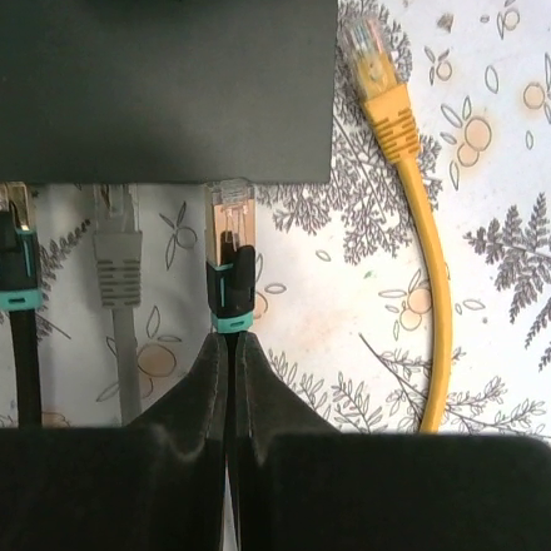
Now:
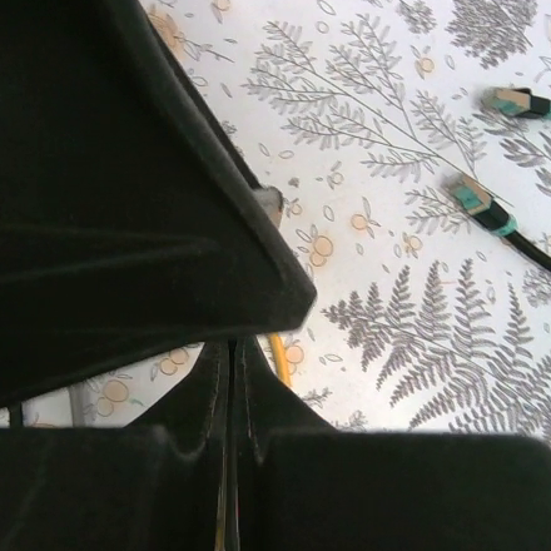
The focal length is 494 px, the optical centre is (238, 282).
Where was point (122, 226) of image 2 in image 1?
out of view
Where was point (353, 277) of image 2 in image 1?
[515, 184]
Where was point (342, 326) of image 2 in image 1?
[491, 258]
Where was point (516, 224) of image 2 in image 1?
out of view
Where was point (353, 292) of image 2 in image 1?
[512, 208]
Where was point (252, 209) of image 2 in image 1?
moved
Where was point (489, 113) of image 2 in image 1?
out of view
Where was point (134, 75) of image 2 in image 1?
moved
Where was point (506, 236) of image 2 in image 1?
out of view
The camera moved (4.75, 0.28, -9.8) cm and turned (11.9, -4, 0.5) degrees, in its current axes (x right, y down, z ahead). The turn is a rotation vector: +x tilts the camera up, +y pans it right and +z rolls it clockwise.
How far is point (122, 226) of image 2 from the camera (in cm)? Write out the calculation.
In image 1: out of view, so can't triangulate
Depth ~ 7.6 cm
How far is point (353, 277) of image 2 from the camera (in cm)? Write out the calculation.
In image 1: (515, 184)
Lens distortion: small
With the camera's turn undone = (515, 184) rotated by (-11.9, 4, -0.5) degrees = (556, 283)
Shift in x = 556 - 353 = 203 px
Pixels from centre = 556 - 238 = 318 px
Depth = (focal length * move right - pixels from centre * move ahead) / shift = (494 * 4.75 - 318 * (-9.8)) / 203 = (2346.5 - (-3116.4)) / 203 = 5462.9 / 203 = 26.9 cm
